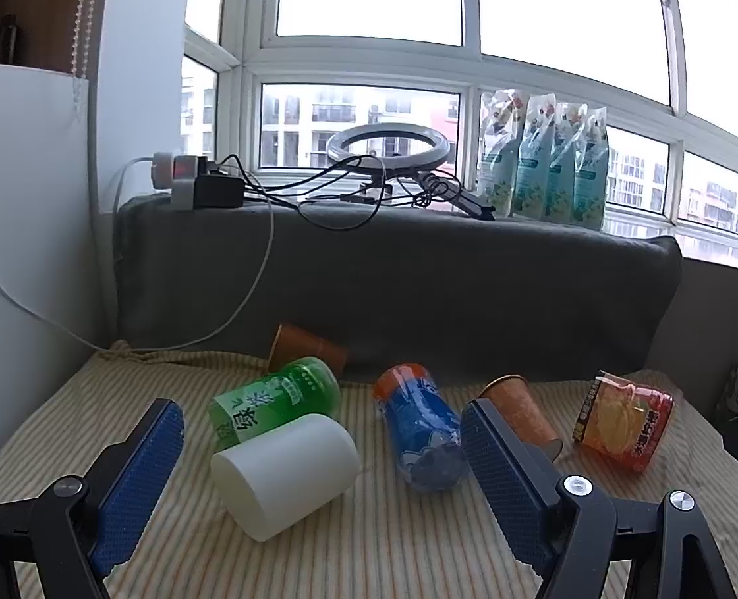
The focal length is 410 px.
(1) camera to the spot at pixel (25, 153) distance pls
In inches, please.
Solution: About 12.4 in.
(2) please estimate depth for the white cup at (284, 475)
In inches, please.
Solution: The camera is 9.9 in from the white cup at (284, 475).
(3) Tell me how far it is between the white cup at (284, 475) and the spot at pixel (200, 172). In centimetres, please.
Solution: About 41.4 cm.
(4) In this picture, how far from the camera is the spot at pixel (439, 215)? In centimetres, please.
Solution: Around 48.4 cm.
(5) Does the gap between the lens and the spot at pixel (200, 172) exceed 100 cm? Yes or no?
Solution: no
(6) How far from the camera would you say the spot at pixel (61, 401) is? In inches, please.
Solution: Close to 13.9 in.
